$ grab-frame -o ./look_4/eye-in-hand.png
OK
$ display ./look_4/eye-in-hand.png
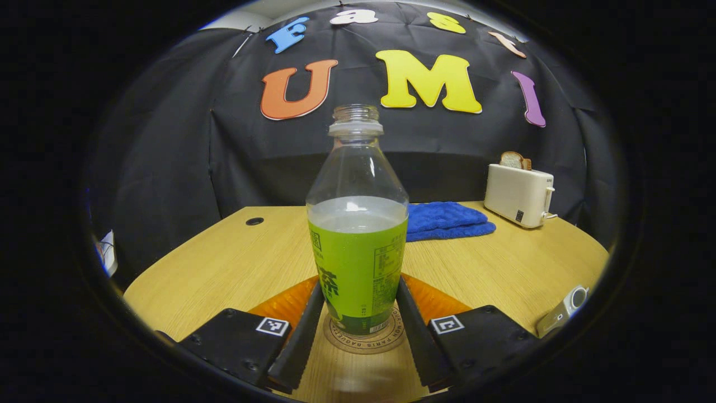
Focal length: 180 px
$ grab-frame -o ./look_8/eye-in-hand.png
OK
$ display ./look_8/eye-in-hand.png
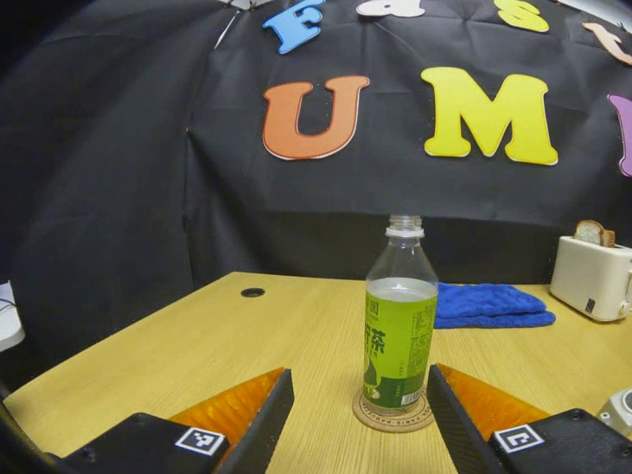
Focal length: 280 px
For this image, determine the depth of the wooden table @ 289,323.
Maybe 16.2 inches.

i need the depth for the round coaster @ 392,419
About 7.3 inches from the camera.

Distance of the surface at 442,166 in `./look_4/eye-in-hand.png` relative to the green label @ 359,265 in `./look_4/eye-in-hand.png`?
Close to 19.8 inches.

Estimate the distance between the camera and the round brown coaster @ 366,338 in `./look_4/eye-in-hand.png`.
The round brown coaster @ 366,338 in `./look_4/eye-in-hand.png` sits about 4.6 inches away.

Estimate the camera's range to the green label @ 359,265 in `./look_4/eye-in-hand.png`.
About 3.4 inches.

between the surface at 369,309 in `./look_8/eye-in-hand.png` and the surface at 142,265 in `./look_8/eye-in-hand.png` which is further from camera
The farther one is the surface at 142,265 in `./look_8/eye-in-hand.png`.

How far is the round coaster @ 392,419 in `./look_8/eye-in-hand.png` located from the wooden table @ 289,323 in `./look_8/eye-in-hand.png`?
It's about 9.9 inches.

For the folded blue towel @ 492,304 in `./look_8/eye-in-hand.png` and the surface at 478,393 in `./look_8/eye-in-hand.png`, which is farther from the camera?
That would be the folded blue towel @ 492,304 in `./look_8/eye-in-hand.png`.

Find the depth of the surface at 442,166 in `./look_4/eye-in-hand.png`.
Around 19.1 inches.

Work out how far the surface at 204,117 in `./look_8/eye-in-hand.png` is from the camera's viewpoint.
That's 29.1 inches.

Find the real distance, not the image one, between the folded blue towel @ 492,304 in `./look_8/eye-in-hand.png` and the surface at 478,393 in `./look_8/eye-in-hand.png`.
~14.3 inches

